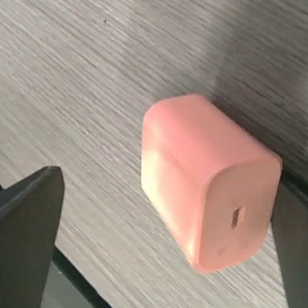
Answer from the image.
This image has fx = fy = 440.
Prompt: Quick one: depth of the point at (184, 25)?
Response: 151 mm

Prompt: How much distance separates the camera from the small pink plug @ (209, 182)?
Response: 122 mm

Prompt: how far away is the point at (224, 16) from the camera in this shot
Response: 138 mm

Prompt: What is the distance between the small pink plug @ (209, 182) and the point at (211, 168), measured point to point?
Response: 4 mm

